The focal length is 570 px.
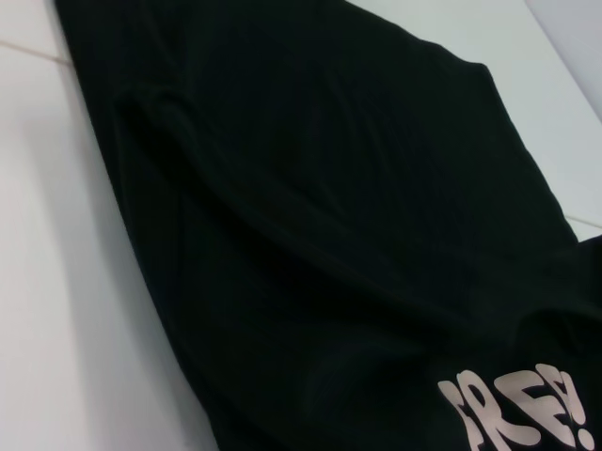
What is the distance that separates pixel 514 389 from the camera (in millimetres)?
324

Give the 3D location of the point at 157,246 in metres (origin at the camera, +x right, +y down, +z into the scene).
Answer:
(-0.056, 0.008, 0.235)

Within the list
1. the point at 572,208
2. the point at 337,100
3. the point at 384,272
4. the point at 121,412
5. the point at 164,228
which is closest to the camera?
the point at 121,412

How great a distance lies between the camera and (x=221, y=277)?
24.7 centimetres

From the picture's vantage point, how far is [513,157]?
520 millimetres

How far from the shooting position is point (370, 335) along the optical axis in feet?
0.899

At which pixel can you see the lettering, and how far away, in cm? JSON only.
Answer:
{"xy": [537, 407], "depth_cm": 32.3}

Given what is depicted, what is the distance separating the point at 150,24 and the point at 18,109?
0.328 feet

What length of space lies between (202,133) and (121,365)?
4.80 inches

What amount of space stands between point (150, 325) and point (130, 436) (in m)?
0.042

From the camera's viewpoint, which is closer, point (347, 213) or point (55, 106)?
point (55, 106)

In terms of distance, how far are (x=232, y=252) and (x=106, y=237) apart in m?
0.055

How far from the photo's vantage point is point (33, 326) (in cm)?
19.3

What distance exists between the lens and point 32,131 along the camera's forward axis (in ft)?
0.766

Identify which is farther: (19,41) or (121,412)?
(19,41)

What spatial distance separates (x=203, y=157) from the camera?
0.866 ft

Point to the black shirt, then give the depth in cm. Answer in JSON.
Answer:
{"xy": [330, 235], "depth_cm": 30.0}

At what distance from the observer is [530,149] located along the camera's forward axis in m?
0.569

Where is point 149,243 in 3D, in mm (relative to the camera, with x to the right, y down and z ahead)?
(-59, 6, 234)
